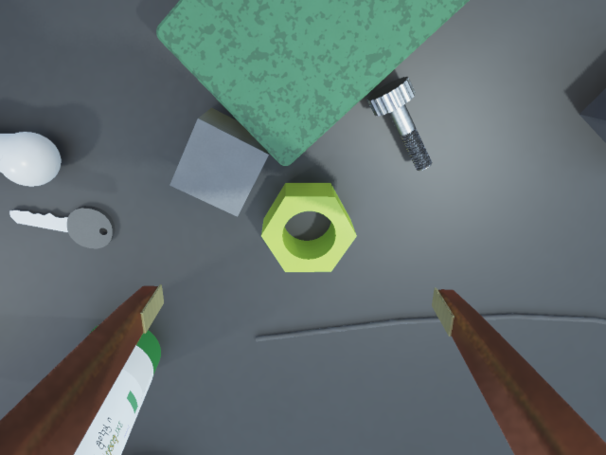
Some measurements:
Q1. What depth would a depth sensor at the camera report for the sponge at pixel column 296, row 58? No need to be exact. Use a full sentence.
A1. From the lens, the sponge at pixel column 296, row 58 is about 0.14 m away.

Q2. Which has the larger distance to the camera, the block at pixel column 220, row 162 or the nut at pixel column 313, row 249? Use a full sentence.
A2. Seen from the camera, of the block at pixel column 220, row 162 and the nut at pixel column 313, row 249 the further one is the nut.

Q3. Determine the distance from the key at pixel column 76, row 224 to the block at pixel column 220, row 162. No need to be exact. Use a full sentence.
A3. The distance of the key at pixel column 76, row 224 from the block at pixel column 220, row 162 is about 0.09 m.

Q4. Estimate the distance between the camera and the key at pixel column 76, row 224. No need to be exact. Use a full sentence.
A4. The key at pixel column 76, row 224 has a depth from the camera of 0.20 m.

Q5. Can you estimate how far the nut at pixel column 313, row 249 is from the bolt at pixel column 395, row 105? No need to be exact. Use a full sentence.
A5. A string stretched from the bolt at pixel column 395, row 105 to the nut at pixel column 313, row 249 would measure 0.08 m.

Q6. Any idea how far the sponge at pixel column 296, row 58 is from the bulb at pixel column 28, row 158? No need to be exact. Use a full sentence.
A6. Measured point to point, the sponge at pixel column 296, row 58 and the bulb at pixel column 28, row 158 are 0.12 m apart.

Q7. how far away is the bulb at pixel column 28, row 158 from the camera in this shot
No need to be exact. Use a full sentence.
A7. Relative to the camera, the bulb at pixel column 28, row 158 sits at a depth of 0.17 m.

